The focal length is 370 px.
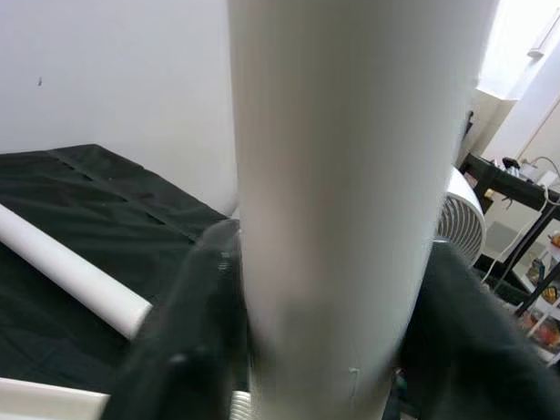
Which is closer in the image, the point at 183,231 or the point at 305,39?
the point at 305,39

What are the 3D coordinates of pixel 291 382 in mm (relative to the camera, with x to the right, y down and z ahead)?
(2, 32, 67)

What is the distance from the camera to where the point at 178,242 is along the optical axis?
1.625 ft

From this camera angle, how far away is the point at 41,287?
0.331 m

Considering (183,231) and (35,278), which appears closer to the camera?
(35,278)

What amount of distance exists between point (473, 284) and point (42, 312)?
1.152 ft

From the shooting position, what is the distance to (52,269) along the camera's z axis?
0.338 meters

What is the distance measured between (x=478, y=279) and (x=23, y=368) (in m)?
0.318

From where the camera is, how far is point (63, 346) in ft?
0.948

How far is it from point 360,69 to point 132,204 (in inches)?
20.90

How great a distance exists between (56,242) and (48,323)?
9.6 cm

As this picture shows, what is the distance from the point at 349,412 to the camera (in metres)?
0.069

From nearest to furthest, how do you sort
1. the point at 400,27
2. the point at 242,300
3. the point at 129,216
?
the point at 400,27
the point at 242,300
the point at 129,216

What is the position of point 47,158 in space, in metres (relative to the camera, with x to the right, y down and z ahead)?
(-0.341, -0.076, 0.524)

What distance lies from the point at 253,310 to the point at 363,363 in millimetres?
21

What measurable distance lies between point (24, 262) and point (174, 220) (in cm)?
21.1

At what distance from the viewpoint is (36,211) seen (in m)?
0.414

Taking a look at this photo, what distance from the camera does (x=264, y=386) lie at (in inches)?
2.83

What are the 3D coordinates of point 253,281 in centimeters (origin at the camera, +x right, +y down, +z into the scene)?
(-0.5, 1.2, 6.1)

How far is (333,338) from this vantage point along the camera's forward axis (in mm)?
59

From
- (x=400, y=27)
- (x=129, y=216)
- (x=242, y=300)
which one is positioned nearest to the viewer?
(x=400, y=27)

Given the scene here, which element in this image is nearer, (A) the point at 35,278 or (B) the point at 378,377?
(B) the point at 378,377

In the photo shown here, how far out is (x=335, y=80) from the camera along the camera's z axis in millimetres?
49
